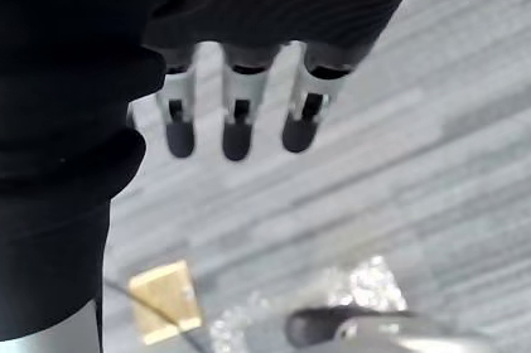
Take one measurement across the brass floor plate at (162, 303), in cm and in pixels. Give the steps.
True size ≈ 11.5 cm
Endpoints: (134, 311), (195, 294)
Apparent size = √((195 − 134)² + (311 − 294)²) = 63 px
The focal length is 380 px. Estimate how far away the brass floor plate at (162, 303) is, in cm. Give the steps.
Distance from the camera = focal length × true size / apparent size = 380 × 11.5 / 63 = 69.4 cm
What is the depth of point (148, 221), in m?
0.68
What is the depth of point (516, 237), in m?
0.56
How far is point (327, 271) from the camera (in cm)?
60.7
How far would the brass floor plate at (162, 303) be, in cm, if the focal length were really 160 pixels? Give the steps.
Distance from the camera = focal length × true size / apparent size = 160 × 11.5 / 63 = 29.2 cm
